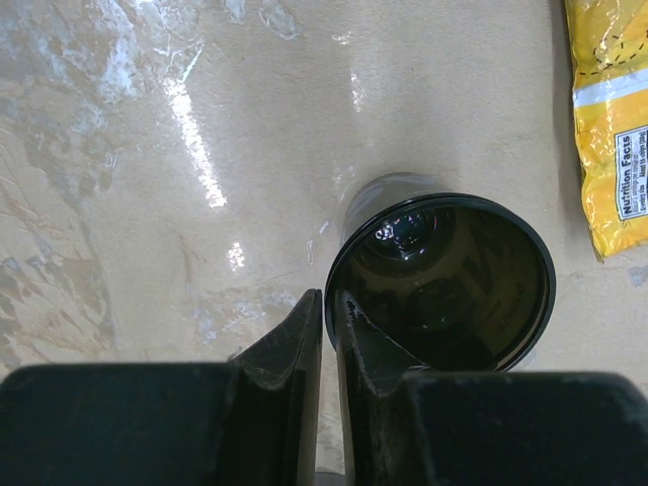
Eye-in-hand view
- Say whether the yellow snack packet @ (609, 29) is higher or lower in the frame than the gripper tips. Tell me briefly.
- The yellow snack packet @ (609, 29) is higher in the frame.
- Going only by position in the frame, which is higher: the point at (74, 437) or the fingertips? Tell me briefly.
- The fingertips are higher in the frame.
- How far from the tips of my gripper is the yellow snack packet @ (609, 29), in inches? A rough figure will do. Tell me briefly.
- 7 inches.
